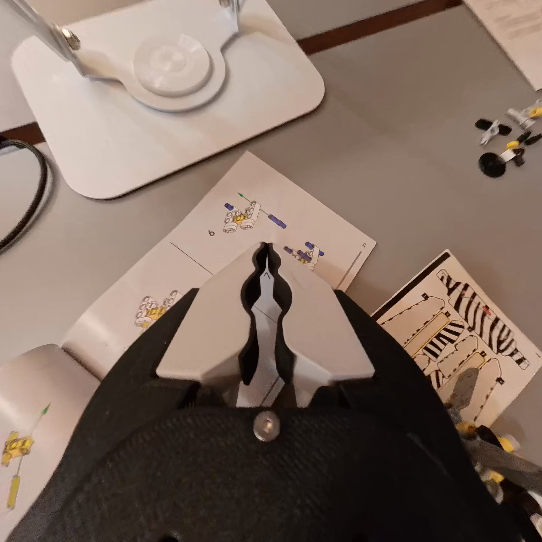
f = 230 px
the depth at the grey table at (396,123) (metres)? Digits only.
0.203
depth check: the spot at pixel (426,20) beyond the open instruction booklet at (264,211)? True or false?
True
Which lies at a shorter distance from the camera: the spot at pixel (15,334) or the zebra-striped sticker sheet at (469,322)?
spot at pixel (15,334)
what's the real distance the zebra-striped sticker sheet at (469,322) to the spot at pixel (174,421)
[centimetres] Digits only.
20.6
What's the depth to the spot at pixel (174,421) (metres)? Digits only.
0.051
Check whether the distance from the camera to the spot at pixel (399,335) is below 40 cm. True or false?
True
